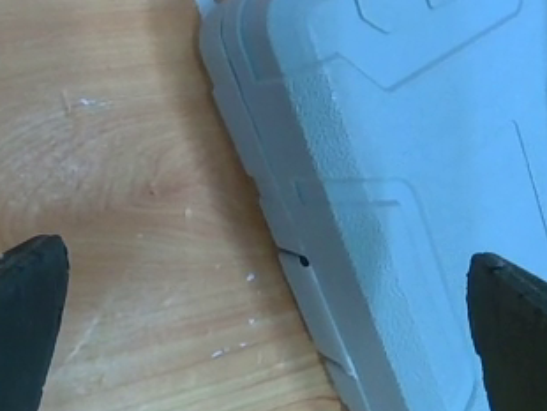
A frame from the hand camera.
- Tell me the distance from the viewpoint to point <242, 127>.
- approximately 0.195 m
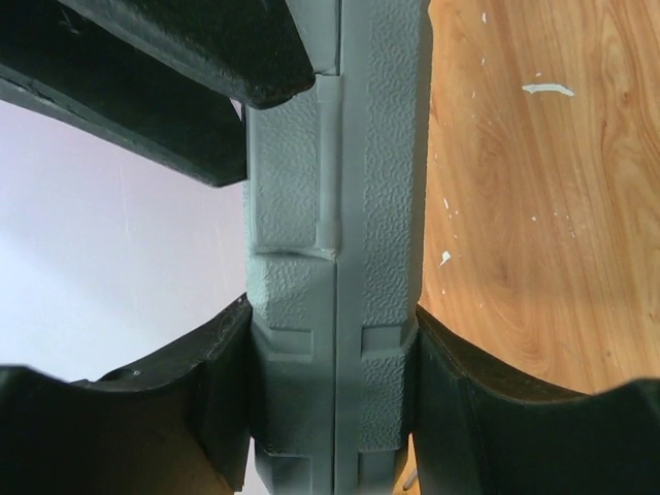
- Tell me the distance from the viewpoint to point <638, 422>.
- approximately 0.033 m
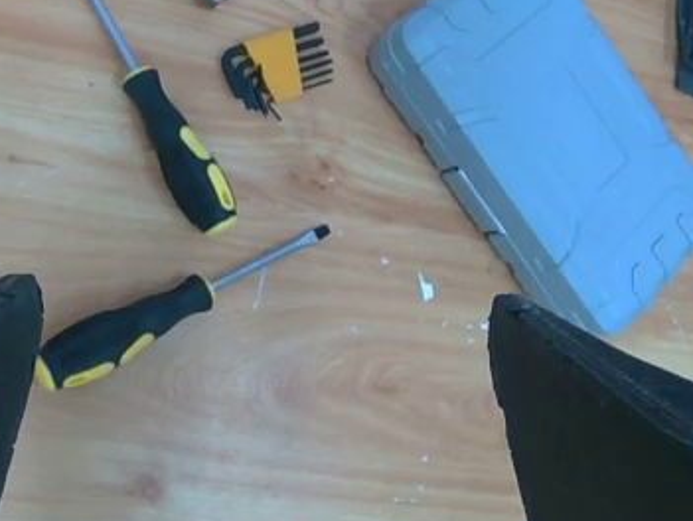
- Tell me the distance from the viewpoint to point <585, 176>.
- approximately 0.413 m
